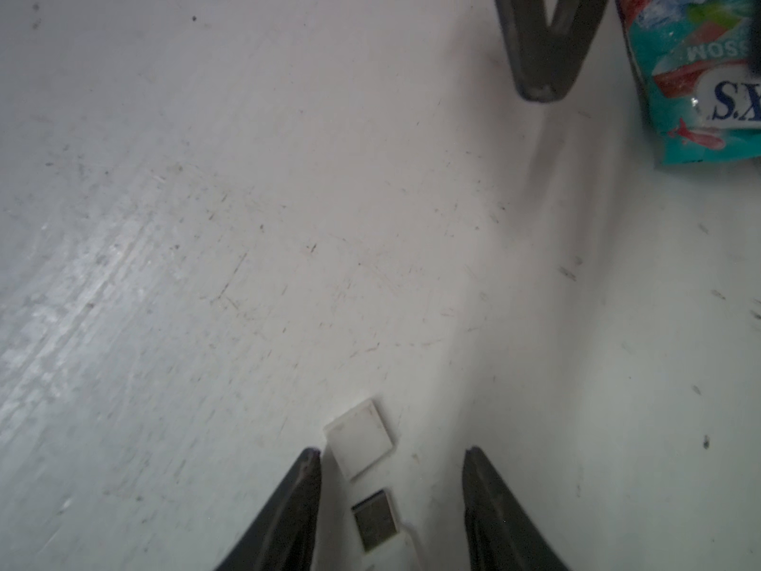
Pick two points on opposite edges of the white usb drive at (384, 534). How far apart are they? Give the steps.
Real span ≈ 1.5 cm
Edges: (361, 541), (407, 528)
Apparent span = sqrt((407 - 361)^2 + (541 - 528)^2) = 48 px
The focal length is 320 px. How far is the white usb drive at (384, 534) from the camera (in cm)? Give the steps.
Depth = focal length * real span / apparent span = 320 * 1.5 / 48 = 10.0 cm
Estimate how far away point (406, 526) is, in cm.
11.0
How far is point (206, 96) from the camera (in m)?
0.12
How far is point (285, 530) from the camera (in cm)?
6.7
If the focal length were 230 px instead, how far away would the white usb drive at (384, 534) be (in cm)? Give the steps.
Depth = focal length * real span / apparent span = 230 * 1.5 / 48 = 7.2 cm
